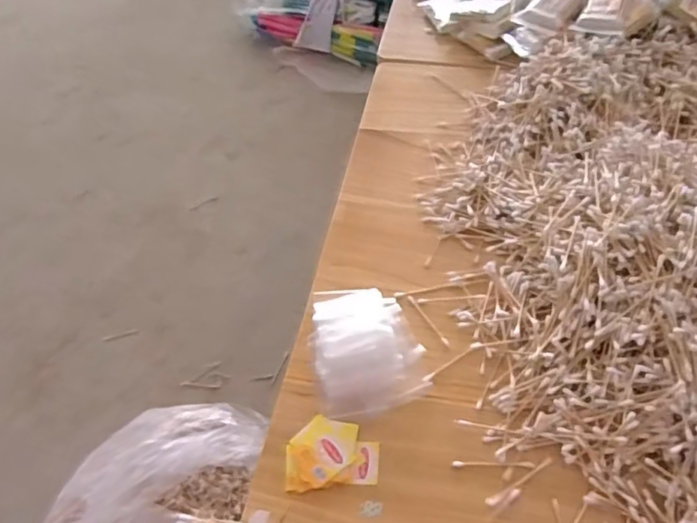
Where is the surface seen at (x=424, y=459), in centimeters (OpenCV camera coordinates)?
(6.7, 17.6, 49.3)

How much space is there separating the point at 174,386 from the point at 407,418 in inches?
28.19

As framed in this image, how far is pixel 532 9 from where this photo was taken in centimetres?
74.4

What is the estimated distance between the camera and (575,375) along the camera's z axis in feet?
1.632

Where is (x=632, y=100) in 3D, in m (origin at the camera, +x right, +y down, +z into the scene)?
(0.331, -0.188, 0.662)

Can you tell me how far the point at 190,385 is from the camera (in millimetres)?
1097

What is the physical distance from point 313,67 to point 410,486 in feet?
4.702

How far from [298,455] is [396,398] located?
10.3 cm

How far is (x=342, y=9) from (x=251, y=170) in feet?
1.653

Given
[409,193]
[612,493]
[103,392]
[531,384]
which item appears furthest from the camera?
[103,392]

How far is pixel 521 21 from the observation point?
752 millimetres

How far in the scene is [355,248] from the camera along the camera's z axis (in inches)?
24.86

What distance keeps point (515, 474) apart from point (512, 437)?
31 mm

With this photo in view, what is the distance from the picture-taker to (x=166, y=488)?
0.834 metres

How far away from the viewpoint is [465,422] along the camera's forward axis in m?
0.504

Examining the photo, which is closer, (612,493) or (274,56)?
(612,493)

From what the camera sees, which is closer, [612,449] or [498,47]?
[612,449]

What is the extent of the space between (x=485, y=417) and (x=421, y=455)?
2.68 inches

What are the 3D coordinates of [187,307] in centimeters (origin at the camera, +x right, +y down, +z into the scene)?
(-32.5, 9.3, 114.5)

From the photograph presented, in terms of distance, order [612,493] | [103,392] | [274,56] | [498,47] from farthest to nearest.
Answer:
1. [274,56]
2. [103,392]
3. [498,47]
4. [612,493]

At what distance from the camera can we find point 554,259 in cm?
53.3

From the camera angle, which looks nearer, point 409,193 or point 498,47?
point 409,193

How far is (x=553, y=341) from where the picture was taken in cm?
51.1
